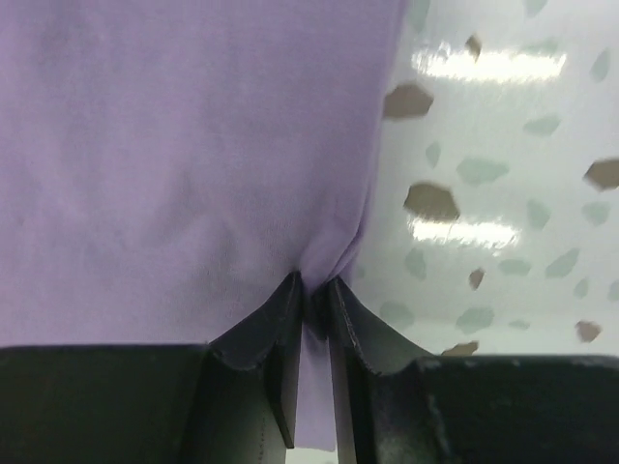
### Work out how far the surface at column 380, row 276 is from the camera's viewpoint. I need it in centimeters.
15.3

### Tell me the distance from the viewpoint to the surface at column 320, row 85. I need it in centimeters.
12.2

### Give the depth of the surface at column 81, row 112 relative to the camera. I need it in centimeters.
13.6

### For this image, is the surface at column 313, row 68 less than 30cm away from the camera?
Yep.

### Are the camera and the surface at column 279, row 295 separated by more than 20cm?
Nope.

